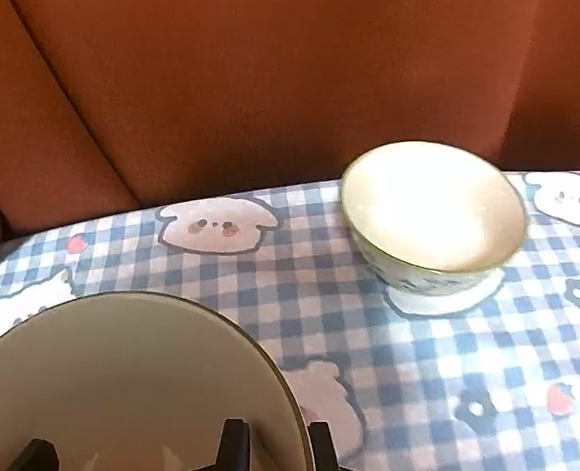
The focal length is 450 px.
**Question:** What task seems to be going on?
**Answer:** Handling bowls

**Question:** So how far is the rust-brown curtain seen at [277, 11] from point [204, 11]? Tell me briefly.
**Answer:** Estimated: 4.8cm.

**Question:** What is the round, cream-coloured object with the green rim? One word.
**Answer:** Bowl

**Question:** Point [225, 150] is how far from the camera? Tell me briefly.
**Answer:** Depth: 36.9cm.

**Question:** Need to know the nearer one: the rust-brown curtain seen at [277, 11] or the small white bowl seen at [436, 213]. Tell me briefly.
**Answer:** The rust-brown curtain is closer.

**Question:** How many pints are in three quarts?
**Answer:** There are six pints in three quarts.

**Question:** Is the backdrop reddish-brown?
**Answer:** Yes, the backdrop is reddish-brown.

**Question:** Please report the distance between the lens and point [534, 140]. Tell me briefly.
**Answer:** 37.4cm, roughly.

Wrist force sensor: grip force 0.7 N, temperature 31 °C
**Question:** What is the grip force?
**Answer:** The grip force is 0.7 N.

